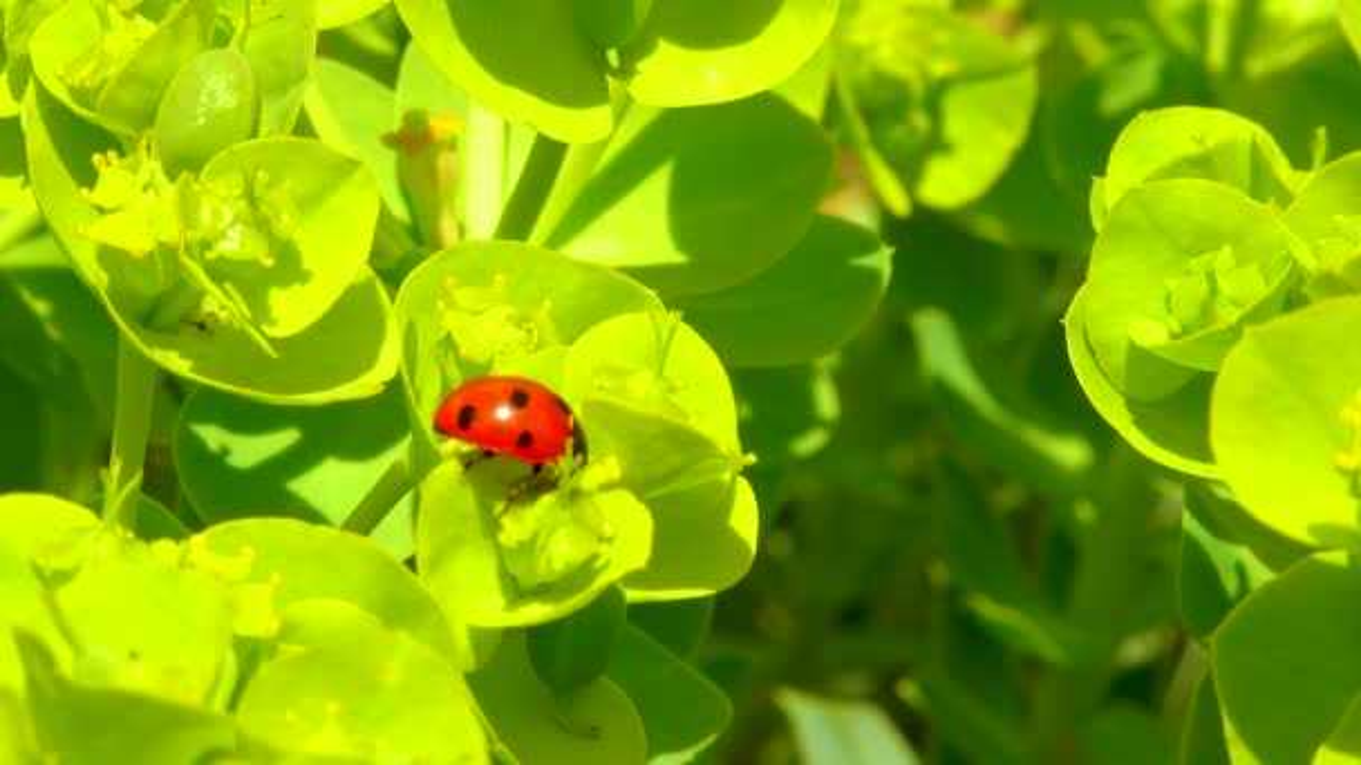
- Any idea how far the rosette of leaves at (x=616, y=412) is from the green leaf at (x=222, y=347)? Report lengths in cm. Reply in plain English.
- Taking depth into account, the rosette of leaves at (x=616, y=412) and the green leaf at (x=222, y=347) are 2.0 cm apart.
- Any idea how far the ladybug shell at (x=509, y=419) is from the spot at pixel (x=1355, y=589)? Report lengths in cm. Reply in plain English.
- Taking depth into account, the ladybug shell at (x=509, y=419) and the spot at pixel (x=1355, y=589) are 3.6 cm apart.
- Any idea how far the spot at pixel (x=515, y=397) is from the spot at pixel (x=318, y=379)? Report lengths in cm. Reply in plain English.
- Taking depth into account, the spot at pixel (x=515, y=397) and the spot at pixel (x=318, y=379) are 1.1 cm apart.
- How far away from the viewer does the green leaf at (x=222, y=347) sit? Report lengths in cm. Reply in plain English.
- The picture puts the green leaf at (x=222, y=347) at a depth of 14.9 cm.
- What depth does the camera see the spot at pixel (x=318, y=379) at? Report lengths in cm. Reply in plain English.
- The distance from the camera to the spot at pixel (x=318, y=379) comes out to 14.8 cm.
